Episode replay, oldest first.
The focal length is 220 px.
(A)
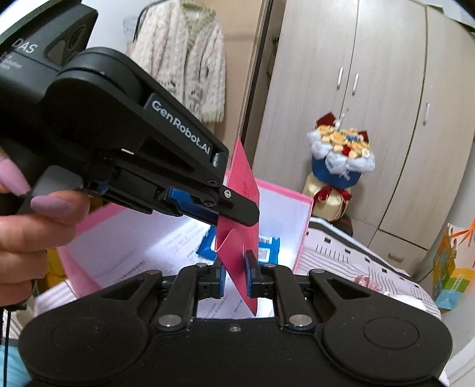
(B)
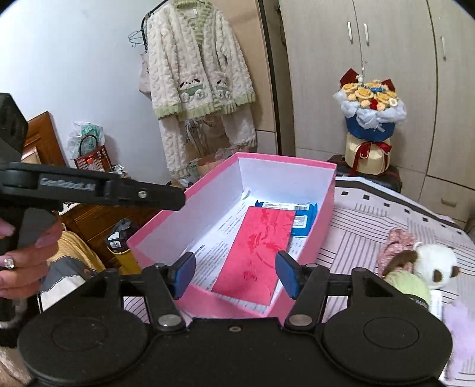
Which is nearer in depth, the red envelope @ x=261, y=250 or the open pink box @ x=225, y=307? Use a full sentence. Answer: Between the red envelope @ x=261, y=250 and the open pink box @ x=225, y=307, the one more in the foreground is the open pink box.
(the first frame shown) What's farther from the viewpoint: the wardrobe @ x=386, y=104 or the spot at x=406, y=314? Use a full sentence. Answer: Between the spot at x=406, y=314 and the wardrobe @ x=386, y=104, the one that lies farther from the camera is the wardrobe @ x=386, y=104.
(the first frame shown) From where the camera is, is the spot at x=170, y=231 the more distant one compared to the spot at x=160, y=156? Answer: yes
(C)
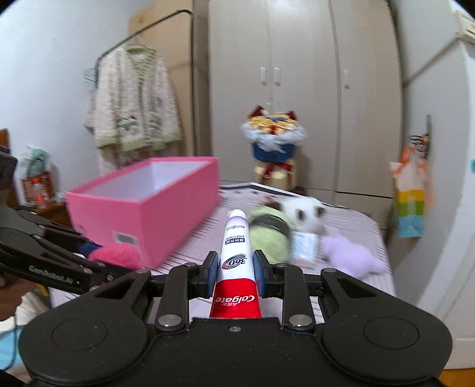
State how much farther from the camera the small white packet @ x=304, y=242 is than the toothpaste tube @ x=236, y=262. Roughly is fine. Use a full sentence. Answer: The small white packet @ x=304, y=242 sits deeper in the scene than the toothpaste tube @ x=236, y=262, by 21cm.
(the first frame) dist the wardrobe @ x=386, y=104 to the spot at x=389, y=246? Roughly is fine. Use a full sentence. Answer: The spot at x=389, y=246 lies at a distance from the wardrobe @ x=386, y=104 of about 67cm.
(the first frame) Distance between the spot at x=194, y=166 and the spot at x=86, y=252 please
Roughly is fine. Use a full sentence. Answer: A string stretched from the spot at x=194, y=166 to the spot at x=86, y=252 would measure 19cm.
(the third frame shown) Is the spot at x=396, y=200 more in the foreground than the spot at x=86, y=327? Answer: no
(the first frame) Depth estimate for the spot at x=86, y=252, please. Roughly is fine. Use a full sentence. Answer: As far as I can tell, the spot at x=86, y=252 is 20cm from the camera.
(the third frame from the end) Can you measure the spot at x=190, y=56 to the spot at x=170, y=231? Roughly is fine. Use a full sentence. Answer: The spot at x=190, y=56 and the spot at x=170, y=231 sit about 92cm from each other.
